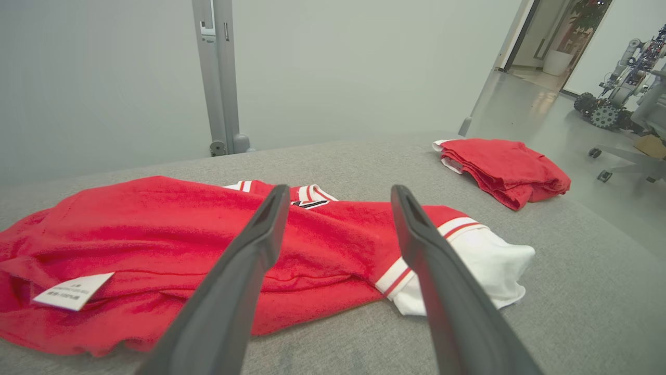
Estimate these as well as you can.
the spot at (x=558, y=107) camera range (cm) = 244.3
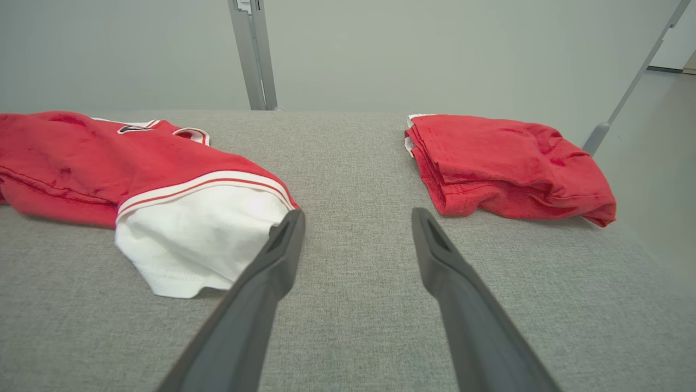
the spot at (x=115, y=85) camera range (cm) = 59.5
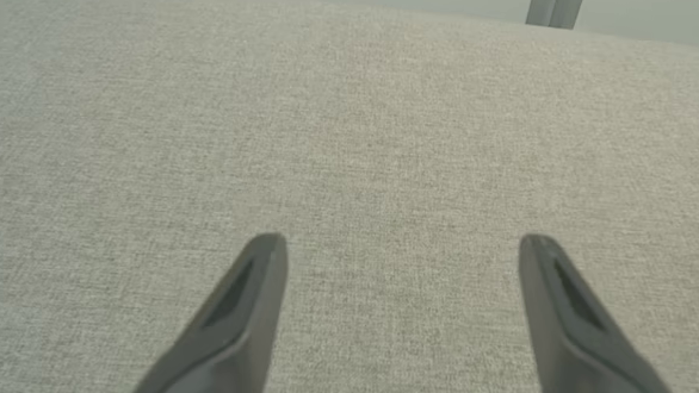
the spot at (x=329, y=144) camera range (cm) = 27.3
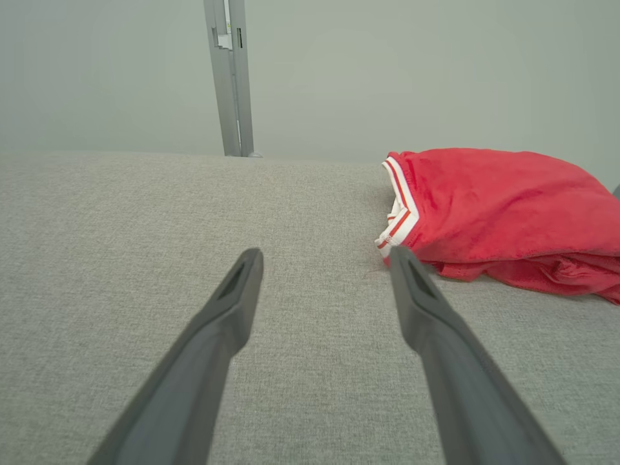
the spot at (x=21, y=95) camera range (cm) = 62.9
